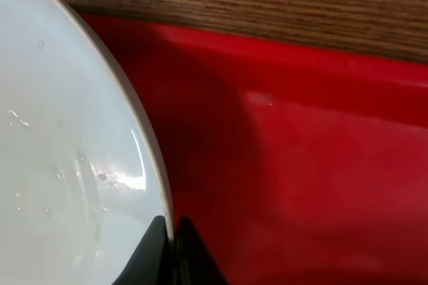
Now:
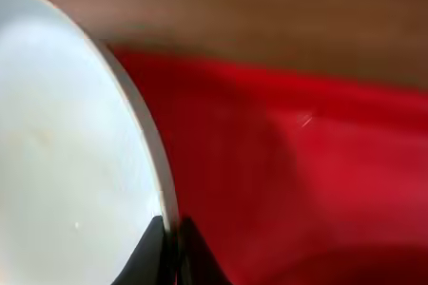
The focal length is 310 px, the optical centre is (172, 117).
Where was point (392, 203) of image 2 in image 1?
[344, 220]
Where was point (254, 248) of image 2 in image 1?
hidden
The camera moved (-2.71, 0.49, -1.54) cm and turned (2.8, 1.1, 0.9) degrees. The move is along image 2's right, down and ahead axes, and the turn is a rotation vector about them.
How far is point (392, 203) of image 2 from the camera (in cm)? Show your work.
In image 1: (344, 220)
Lens distortion: small
Corrected for the turn = (344, 220) rotated by (-2.8, -1.1, -0.9) degrees = (341, 233)
Shift in x = 341 - 392 = -51 px
Pixels from centre = 341 - 172 = 169 px
Depth = (focal length * move right - pixels from centre * move ahead) / shift = (310 * (-2.71) - 169 * (-1.54)) / (-51) = (-840.1 - (-260.26)) / (-51) = -579.84 / (-51) = 11.4 cm
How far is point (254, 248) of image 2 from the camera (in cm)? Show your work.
In image 1: hidden, so can't triangulate
Depth by eye: about 12.8 cm
